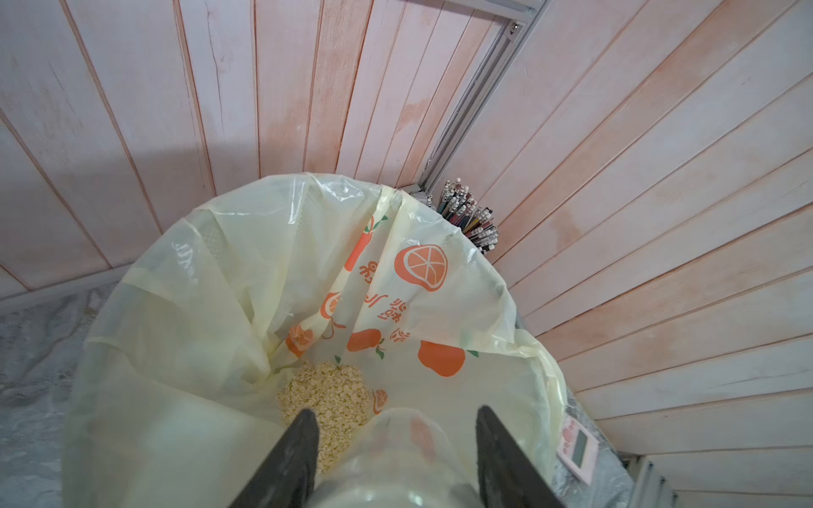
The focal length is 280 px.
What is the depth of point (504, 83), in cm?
54.2
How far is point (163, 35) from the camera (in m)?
0.262
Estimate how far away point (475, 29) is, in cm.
46.6
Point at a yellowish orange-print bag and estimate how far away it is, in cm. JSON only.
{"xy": [219, 272], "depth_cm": 18.3}
